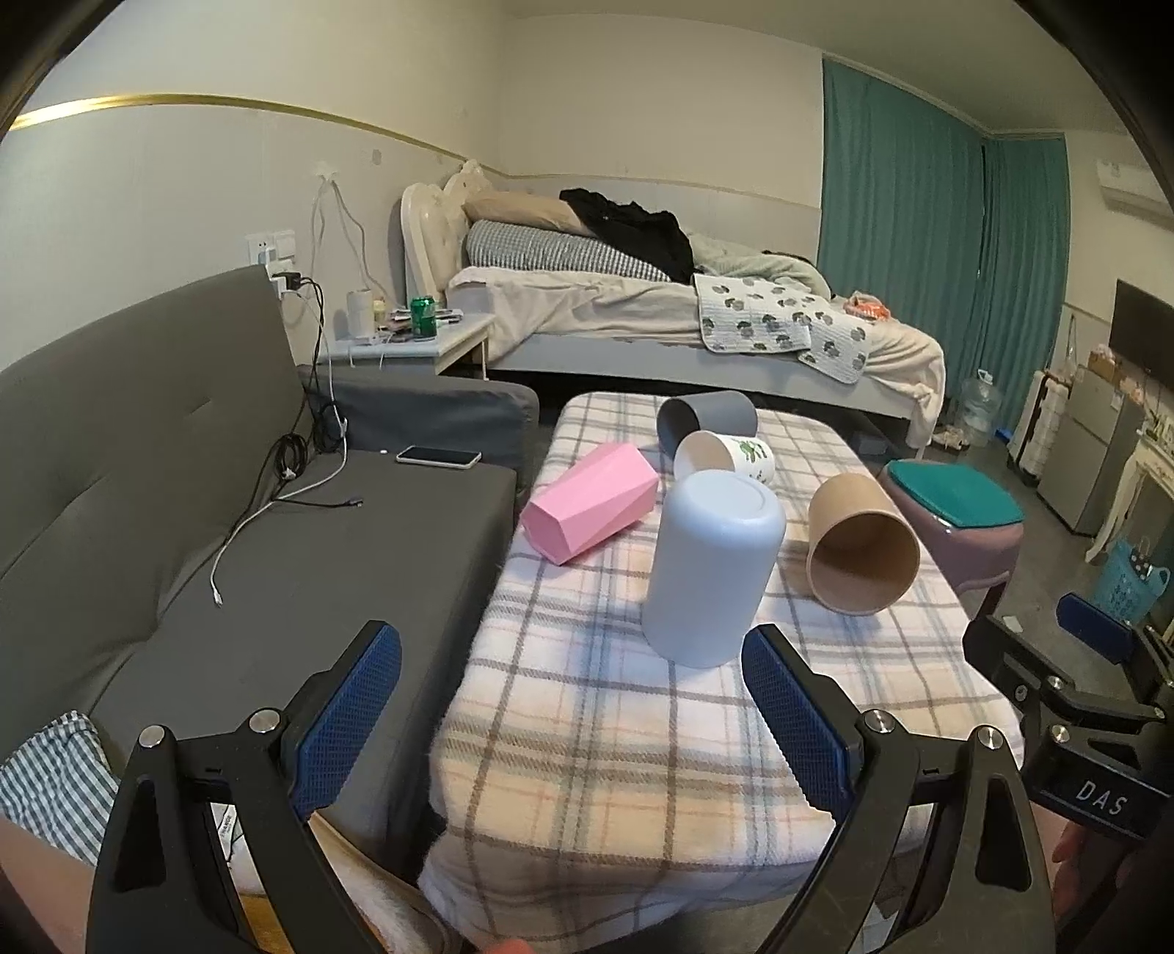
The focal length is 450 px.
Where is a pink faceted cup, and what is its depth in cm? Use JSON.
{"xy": [591, 500], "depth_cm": 31.8}
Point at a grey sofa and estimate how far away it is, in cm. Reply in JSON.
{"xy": [221, 529], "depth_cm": 60.9}
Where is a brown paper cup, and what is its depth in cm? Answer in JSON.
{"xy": [861, 541], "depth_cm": 33.0}
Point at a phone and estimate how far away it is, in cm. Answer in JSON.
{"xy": [438, 458], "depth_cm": 87.0}
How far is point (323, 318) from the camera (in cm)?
105.1
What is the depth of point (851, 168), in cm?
196.6
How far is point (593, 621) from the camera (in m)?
0.284
